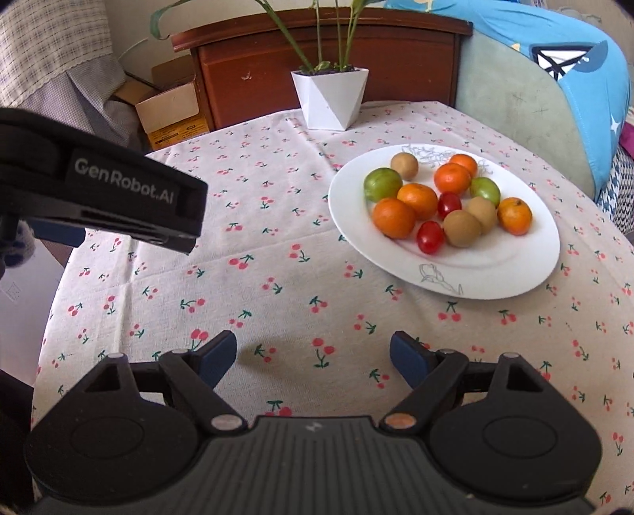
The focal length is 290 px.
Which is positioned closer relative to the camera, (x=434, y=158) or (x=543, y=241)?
(x=543, y=241)

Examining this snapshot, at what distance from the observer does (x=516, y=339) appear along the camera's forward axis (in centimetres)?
14.9

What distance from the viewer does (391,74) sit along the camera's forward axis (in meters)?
0.41

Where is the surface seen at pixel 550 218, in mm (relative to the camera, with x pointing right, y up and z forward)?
(210, 42, 195)

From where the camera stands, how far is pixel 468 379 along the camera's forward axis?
78 mm

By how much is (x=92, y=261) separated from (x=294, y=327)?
21.1cm

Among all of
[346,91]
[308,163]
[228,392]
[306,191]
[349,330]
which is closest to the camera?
[228,392]

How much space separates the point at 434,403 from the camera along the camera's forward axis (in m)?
0.06

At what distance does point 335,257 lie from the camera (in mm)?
206

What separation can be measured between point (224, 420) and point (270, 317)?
0.12 meters

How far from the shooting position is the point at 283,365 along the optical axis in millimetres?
155

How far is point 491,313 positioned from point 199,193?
177 mm

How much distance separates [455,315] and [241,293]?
13.7 cm

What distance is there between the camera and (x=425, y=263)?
0.18 m

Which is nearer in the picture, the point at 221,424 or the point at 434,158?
the point at 221,424

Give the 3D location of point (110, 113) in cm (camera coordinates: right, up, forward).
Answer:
(-36.6, 27.7, 38.8)

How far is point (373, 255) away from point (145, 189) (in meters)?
0.14

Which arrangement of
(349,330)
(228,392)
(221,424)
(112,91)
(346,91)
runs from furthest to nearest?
(112,91) > (346,91) > (349,330) > (228,392) > (221,424)

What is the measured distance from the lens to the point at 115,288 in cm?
20.0

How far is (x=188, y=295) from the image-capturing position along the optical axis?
0.19 metres

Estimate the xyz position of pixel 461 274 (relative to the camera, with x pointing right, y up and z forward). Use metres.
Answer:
(0.095, -0.005, 0.172)
